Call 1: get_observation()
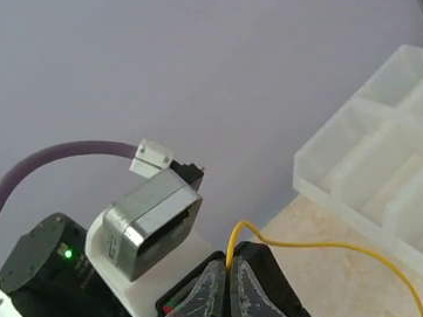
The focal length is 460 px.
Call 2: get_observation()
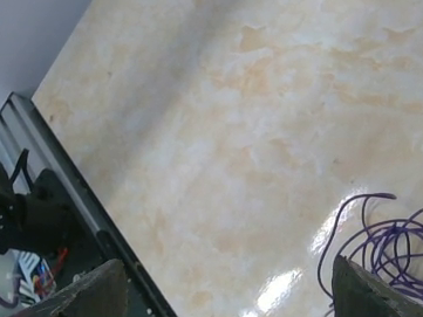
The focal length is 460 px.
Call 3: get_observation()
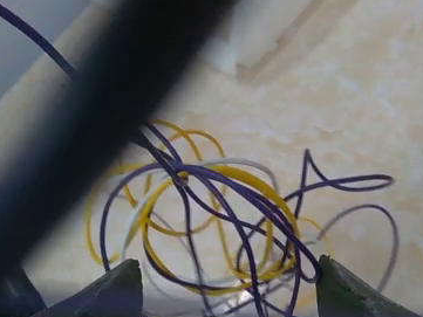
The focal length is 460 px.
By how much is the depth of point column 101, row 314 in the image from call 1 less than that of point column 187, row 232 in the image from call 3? 16.5 centimeters.
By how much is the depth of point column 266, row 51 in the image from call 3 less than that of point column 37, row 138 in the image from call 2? 16.9 centimeters.
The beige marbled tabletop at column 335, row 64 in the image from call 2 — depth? 39.4 centimeters.
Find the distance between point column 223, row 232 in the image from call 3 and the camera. 41.6 centimeters.
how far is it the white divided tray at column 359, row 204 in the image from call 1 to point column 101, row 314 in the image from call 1 55.1 centimeters.
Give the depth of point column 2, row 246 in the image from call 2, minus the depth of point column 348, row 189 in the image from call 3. 9.5 centimeters.
